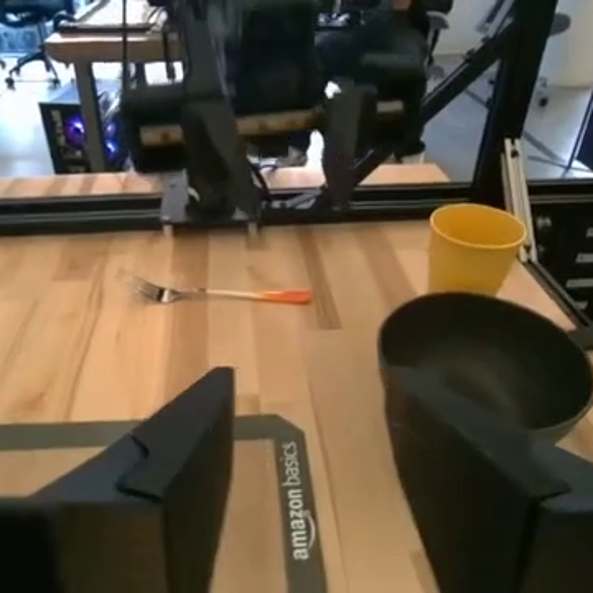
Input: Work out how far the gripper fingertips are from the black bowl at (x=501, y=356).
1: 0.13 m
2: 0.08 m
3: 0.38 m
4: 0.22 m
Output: 3
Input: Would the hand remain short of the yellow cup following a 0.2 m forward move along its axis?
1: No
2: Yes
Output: 2
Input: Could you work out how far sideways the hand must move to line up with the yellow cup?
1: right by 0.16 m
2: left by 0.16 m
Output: 1
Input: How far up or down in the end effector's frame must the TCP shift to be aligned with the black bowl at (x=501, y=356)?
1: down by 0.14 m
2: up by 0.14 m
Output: 1
